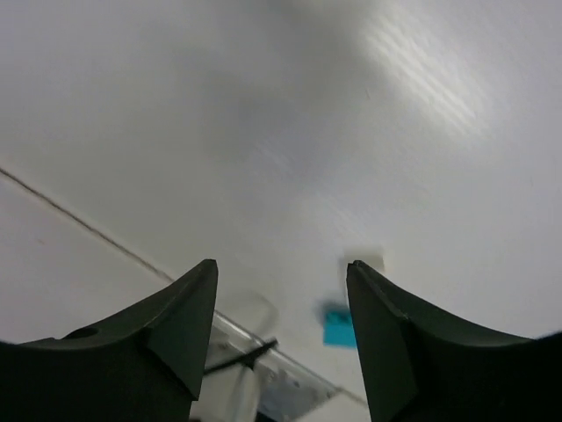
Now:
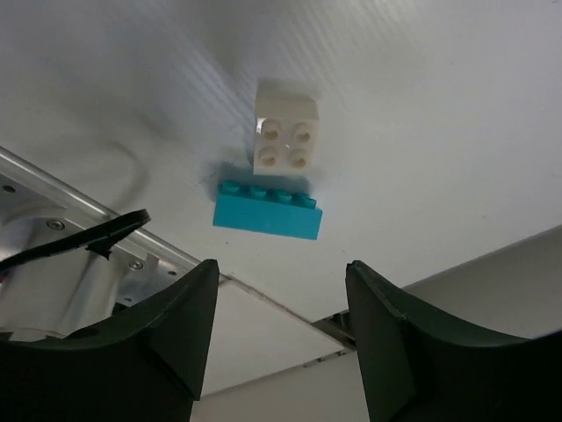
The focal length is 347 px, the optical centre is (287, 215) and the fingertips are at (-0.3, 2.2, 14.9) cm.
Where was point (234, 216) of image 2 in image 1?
[337, 337]
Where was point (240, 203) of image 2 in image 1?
[341, 328]
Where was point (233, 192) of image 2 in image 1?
[335, 320]
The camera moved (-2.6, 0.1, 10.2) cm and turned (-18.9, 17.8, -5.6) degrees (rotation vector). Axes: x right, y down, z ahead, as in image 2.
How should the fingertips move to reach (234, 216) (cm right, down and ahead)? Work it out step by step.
In image 1: (337, 337)
Lens distortion: small
Corrected for the turn = (337, 337) rotated by (18.9, -17.8, 5.6) degrees = (222, 216)
Parallax in x = 222 − 234 = -12 px
Pixels from centre = 222 − 287 = -65 px
Depth = (focal length × move right − pixels from centre × move ahead) / parallax = (347 × (-2.6) − (-65) × 10.2) / (-12) = (-902.2 − (-663)) / (-12) = -239.2 / (-12) = 19.9 cm
Right of the camera = (x − centre x) × depth / focal length = (234 − 287) × 19.9 / 347 = -3.0 cm
Down from the camera = (y − centre y) × depth / focal length = (216 − 215) × 19.9 / 347 = 0.1 cm
From the fingertips = (right, down, depth) − fingertips = (-3.0, 0.1, 19.9) − (-0.3, 2.2, 14.9) = (-2.7, -2.1, 5.0) cm
If I closed now, would that point be between the fingertips? no
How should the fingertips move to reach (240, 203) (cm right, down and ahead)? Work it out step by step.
In image 1: (341, 328)
Lens distortion: small, but the shift is too small to rely on once the turn is undone
Estimated depth ≈ 19.7 cm
Right of the camera = (x − centre x) × depth / focal length = (240 − 287) × 19.7 / 347 = -2.7 cm
Down from the camera = (y − centre y) × depth / focal length = (203 − 215) × 19.7 / 347 = -0.7 cm
From the fingertips = (right, down, depth) − fingertips = (-2.7, -0.7, 19.7) − (-0.3, 2.2, 14.9) = (-2.4, -2.9, 4.8) cm
If I closed now, would that point be between the fingertips? no
